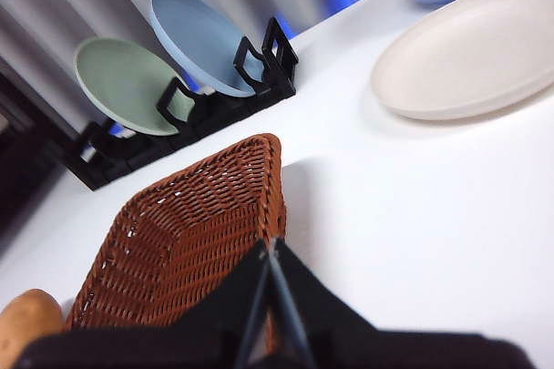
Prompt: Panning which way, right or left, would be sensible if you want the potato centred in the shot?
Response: Left.

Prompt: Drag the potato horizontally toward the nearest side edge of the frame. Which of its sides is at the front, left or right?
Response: Left.

